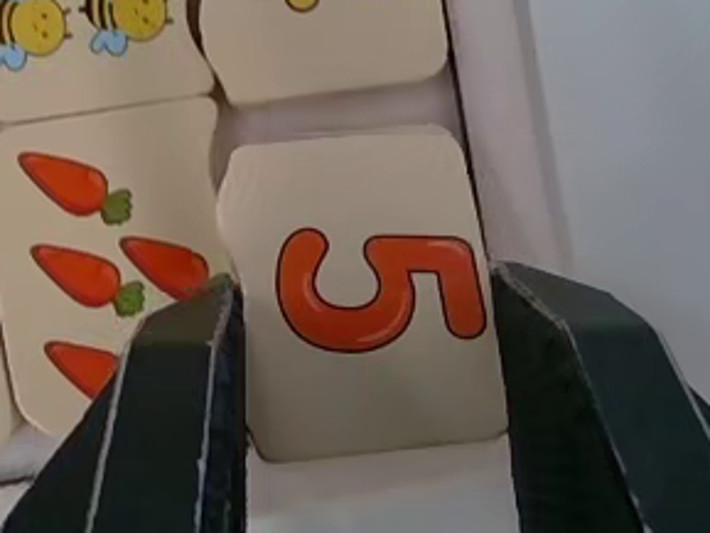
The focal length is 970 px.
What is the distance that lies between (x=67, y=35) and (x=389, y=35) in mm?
37

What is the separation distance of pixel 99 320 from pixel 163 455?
1.72 inches

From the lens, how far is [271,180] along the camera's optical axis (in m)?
0.103

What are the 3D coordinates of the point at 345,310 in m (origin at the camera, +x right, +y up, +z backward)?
(-0.002, -0.004, -0.103)

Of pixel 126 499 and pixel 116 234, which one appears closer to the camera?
pixel 126 499

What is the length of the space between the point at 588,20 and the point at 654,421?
6.5cm

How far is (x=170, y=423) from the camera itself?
0.070 metres

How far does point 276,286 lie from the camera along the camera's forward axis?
0.335ft

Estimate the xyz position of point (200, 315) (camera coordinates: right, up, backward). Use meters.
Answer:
(-0.015, -0.005, -0.091)

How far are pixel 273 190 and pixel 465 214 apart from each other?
2.1 centimetres

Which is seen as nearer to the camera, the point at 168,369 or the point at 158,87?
the point at 168,369

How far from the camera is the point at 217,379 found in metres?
0.078

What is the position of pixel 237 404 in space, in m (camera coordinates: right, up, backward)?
(-0.011, -0.012, -0.086)

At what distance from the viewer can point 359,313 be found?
0.337ft

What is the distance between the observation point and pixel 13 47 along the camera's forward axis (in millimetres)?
105

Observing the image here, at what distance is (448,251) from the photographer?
0.340 feet

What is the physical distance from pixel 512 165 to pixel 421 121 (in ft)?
0.042

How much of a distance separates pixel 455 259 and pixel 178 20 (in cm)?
4.2

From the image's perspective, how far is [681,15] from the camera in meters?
0.123

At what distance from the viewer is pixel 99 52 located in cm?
10.7
